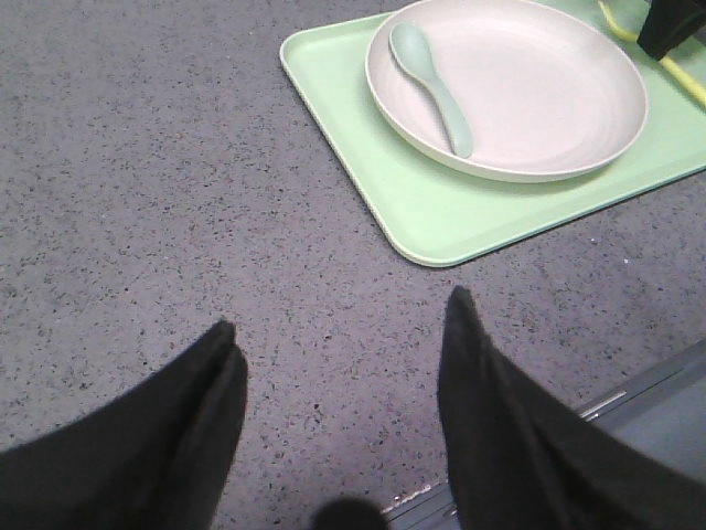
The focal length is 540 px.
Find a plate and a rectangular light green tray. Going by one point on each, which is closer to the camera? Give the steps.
Plate: pixel (549, 96), depth ≈ 46.1 cm
Rectangular light green tray: pixel (442, 215), depth ≈ 38.0 cm
Depths: 38.0 < 46.1
Answer: rectangular light green tray
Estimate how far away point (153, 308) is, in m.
0.33
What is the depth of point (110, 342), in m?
0.31
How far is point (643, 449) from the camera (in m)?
0.29
